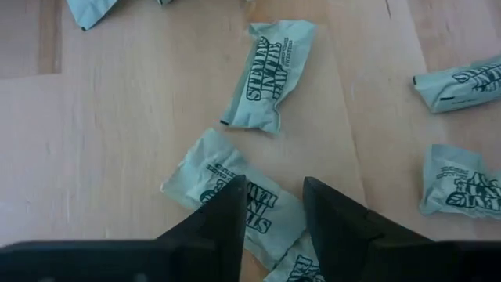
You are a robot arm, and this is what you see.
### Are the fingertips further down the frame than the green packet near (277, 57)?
yes

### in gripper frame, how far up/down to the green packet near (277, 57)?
2 inches up

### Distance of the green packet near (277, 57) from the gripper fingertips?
2 inches

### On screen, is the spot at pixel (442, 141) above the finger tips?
yes

